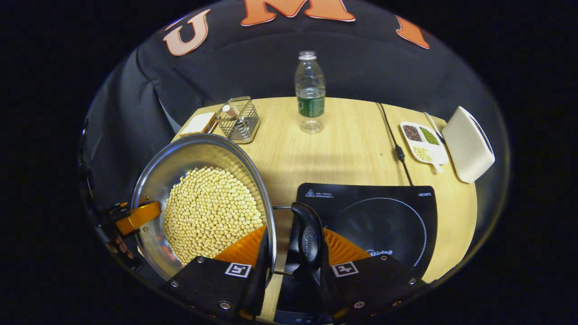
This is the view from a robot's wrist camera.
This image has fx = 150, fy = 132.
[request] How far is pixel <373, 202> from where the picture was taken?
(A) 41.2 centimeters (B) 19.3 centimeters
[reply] (B)
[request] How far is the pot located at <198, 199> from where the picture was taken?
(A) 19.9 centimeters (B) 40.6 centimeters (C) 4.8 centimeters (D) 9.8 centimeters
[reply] (A)
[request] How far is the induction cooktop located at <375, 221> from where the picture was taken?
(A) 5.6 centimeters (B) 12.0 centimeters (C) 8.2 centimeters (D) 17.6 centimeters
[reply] (D)
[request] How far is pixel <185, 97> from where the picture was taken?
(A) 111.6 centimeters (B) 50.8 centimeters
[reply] (B)
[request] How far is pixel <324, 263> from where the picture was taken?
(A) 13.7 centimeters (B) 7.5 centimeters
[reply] (B)
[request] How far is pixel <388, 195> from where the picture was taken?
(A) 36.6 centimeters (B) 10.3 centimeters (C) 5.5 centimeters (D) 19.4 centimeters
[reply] (D)
